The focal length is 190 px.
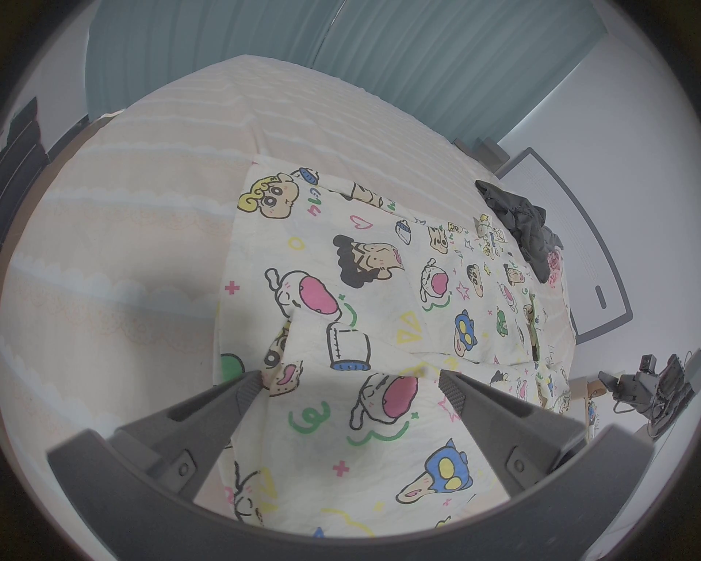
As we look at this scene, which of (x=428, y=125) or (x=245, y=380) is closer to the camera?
(x=245, y=380)

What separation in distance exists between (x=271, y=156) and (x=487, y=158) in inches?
82.35

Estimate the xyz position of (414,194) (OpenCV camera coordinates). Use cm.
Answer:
(10.1, -13.5, 27.2)

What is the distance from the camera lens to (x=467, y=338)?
17.3 cm

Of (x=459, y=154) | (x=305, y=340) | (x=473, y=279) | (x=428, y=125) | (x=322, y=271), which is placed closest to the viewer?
(x=305, y=340)

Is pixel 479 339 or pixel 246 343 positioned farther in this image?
pixel 479 339

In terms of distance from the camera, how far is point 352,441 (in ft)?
0.261

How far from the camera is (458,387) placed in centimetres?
7.0

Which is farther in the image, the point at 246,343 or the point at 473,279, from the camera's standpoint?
the point at 473,279

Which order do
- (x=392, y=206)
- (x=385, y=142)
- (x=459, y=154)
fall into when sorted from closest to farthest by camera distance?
(x=392, y=206) < (x=385, y=142) < (x=459, y=154)

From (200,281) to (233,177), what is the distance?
0.333ft

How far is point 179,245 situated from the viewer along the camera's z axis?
0.097 meters

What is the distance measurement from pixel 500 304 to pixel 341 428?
0.295m

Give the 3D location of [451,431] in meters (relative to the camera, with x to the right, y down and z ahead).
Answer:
(0.068, 0.101, 0.096)

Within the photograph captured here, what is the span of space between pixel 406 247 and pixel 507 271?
11.10 inches

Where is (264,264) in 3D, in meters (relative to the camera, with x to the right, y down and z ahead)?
(-0.053, -0.010, 0.112)

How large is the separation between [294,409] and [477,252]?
1.052ft

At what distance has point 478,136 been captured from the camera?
1321mm

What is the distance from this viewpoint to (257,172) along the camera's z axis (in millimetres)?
134

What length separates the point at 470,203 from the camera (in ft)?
1.408

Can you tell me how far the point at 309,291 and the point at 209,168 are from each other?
0.488 ft

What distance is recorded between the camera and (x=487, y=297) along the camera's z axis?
0.231m

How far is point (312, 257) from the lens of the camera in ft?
0.425
